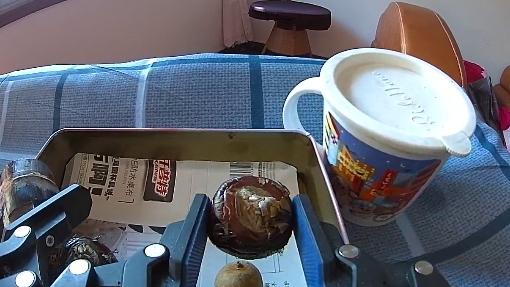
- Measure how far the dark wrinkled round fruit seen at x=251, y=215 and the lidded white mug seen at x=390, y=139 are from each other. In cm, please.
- 6.9 centimetres.
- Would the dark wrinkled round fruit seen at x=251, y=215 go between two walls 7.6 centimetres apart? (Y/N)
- Y.
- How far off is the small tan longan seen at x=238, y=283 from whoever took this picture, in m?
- 0.114 metres.
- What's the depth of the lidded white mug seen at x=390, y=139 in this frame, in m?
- 0.104 metres.
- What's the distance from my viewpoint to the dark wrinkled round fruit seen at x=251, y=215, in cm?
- 10.3 centimetres.
